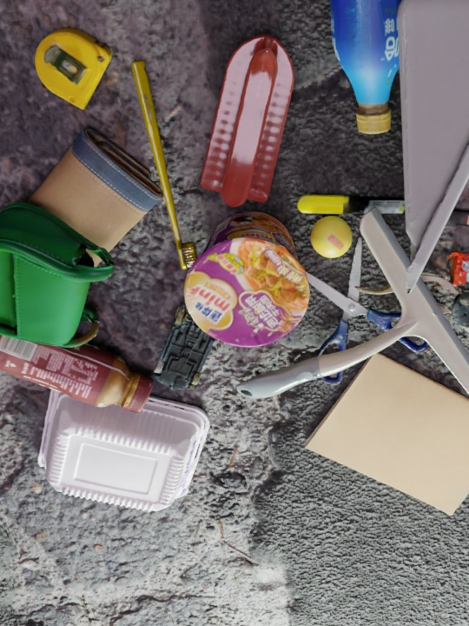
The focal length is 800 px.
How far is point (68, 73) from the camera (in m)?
0.666
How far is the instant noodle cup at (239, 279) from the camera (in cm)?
75.0
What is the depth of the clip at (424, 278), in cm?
80.0
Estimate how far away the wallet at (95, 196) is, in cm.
74.2
